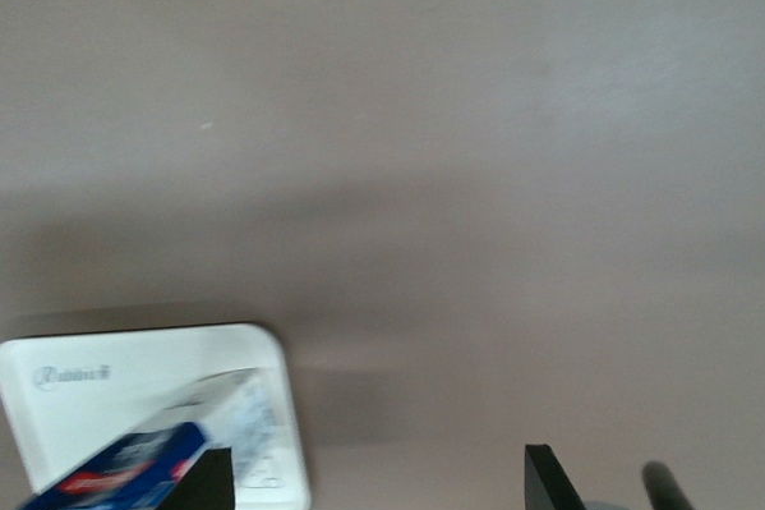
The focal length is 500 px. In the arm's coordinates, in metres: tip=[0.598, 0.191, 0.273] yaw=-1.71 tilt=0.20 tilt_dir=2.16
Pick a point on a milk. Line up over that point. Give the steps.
Milk: pixel (115, 471)
Going straight down, the gripper lands at: (443, 265)
Offset right in the picture ≈ -0.202 m
Offset up in the picture ≈ -0.104 m
Picture right, in the arm's axes = (cos(yaw), sin(yaw)) = (cos(-1.71), sin(-1.71)) = (-0.139, -0.990)
Picture up, in the arm's axes = (-sin(yaw), cos(yaw)) = (0.990, -0.139)
Move = offset right * picture right + offset up * picture up = -0.202 * (-0.139, -0.990) + (-0.104) * (0.990, -0.139) = (-0.075, 0.214) m
New position = tip + move = (0.598, 0.191) + (-0.075, 0.214) = (0.523, 0.405) m
Distance to move = sqrt((-0.075)^2 + 0.214^2) = 0.227 m
Already lined up (within 0.02 m)? 0.227 >= 0.02, so no
